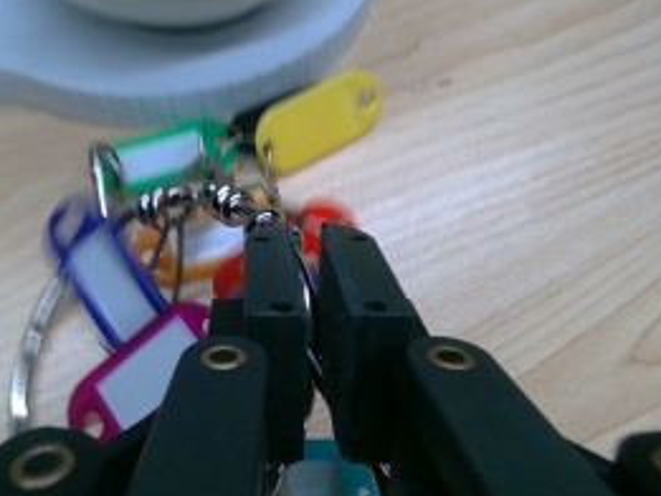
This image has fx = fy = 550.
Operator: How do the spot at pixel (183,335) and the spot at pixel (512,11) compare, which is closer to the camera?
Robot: The spot at pixel (183,335) is closer.
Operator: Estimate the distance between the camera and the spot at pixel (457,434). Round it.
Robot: Estimated at 6 cm.
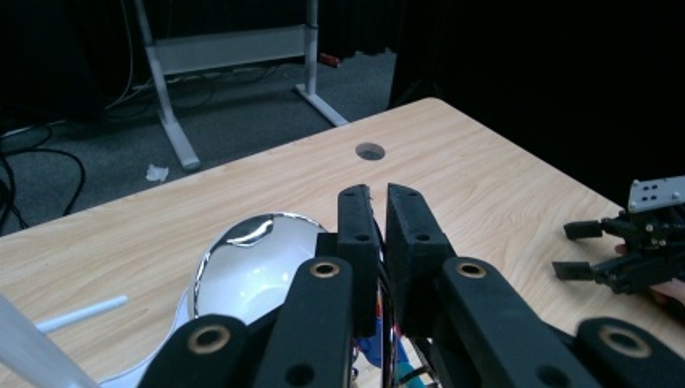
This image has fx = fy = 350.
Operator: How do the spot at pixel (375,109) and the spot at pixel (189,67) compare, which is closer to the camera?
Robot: The spot at pixel (189,67) is closer.
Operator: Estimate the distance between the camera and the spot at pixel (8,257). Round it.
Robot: Estimated at 38 cm.
